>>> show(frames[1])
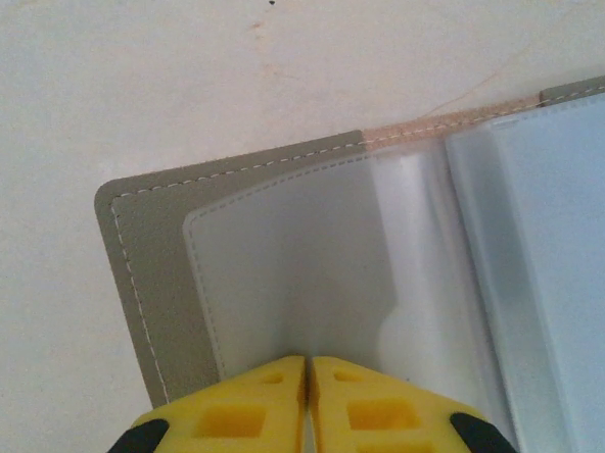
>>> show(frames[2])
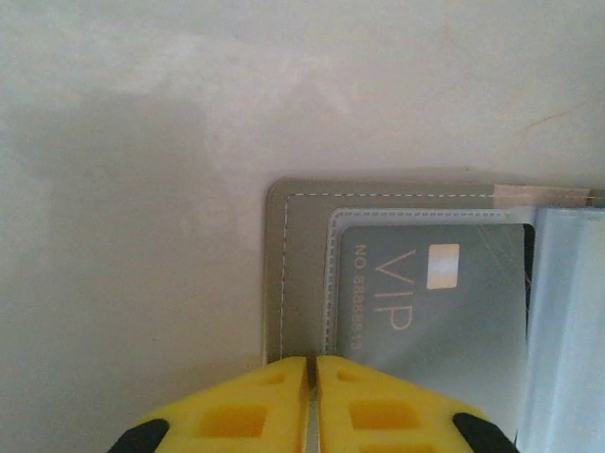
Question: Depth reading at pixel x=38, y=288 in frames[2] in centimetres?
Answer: 7.1

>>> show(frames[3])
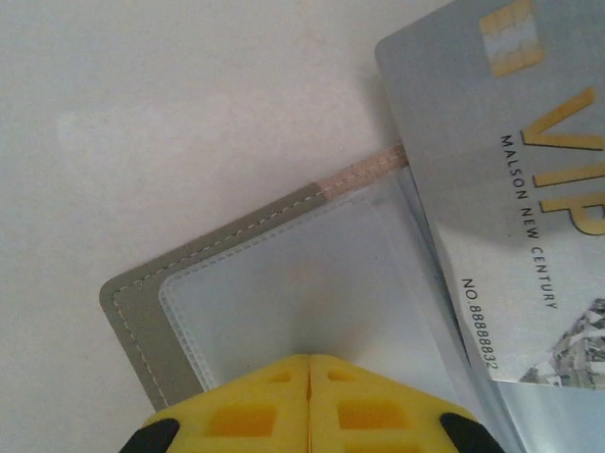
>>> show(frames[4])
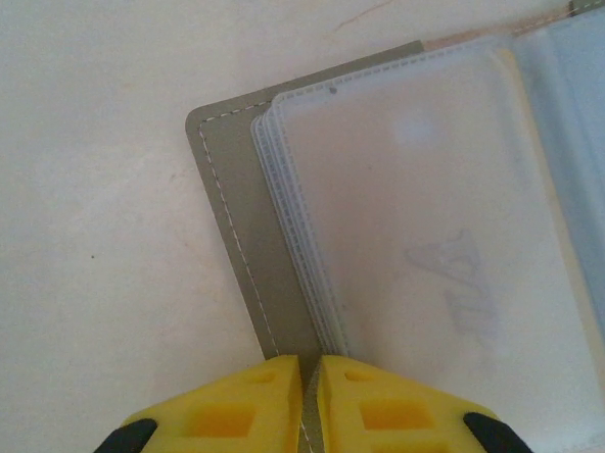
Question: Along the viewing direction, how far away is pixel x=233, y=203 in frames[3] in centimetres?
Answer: 9.8

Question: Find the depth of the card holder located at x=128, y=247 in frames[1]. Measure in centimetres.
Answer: 9.1

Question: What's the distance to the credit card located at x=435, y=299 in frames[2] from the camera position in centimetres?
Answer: 9.9

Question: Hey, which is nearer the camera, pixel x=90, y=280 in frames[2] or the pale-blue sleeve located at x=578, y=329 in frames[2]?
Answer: pixel x=90, y=280 in frames[2]

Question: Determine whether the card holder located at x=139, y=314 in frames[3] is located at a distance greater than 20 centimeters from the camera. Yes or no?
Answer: No.

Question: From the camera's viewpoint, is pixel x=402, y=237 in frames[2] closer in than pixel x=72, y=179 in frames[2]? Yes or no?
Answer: No.

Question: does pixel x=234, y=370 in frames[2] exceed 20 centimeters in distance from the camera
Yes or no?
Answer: No.

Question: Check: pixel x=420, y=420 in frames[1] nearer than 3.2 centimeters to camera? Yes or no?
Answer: No.

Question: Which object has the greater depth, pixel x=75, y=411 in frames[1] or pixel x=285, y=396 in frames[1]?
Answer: pixel x=75, y=411 in frames[1]

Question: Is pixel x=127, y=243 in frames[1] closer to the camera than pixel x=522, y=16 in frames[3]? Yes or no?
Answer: No.

